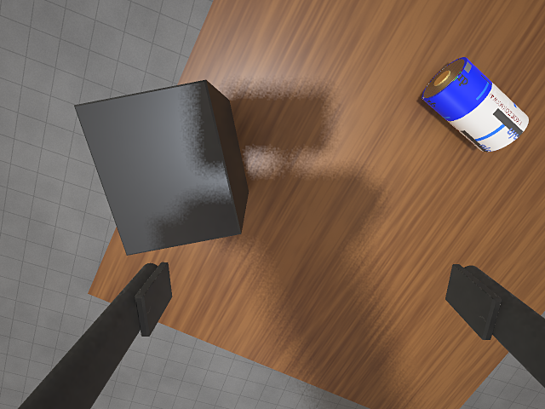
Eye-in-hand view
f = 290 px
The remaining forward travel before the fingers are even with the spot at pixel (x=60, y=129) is 13.8cm.
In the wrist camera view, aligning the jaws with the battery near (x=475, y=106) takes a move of 11.9cm to the right and 5.4cm up.
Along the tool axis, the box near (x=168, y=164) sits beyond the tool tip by 4.7cm.
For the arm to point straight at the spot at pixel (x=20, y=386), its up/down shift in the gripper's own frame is 19.4cm down.
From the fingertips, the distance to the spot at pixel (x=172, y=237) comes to 7.5cm.
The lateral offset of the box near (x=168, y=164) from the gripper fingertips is 5.7cm to the left.
